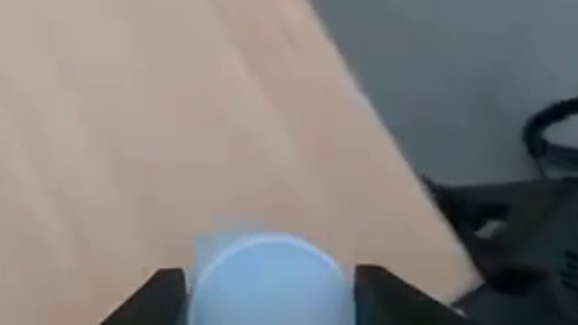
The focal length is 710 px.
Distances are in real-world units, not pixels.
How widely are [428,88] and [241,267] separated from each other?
1127mm

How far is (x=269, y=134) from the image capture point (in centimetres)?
18.1

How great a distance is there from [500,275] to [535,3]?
1.187 meters

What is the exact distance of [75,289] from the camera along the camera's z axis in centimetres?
16.9

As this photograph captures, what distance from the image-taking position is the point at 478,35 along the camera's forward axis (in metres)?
1.246

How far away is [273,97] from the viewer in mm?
182

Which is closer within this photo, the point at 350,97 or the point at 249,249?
the point at 249,249

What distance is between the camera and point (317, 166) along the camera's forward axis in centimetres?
18.3

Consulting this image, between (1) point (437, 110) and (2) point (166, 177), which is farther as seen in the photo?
(1) point (437, 110)

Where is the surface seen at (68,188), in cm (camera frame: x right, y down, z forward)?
(-5.5, 0.6, 17.0)

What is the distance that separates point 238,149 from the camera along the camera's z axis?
0.588 feet

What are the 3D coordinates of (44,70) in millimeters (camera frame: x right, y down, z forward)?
(-61, -23, 170)

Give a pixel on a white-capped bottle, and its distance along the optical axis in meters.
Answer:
(271, 319), 0.101 meters

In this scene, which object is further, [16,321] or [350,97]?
[350,97]

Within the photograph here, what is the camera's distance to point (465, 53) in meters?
1.236

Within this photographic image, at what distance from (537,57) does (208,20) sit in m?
1.187

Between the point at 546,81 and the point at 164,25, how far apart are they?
1.194m

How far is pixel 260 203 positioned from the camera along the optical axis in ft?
0.589
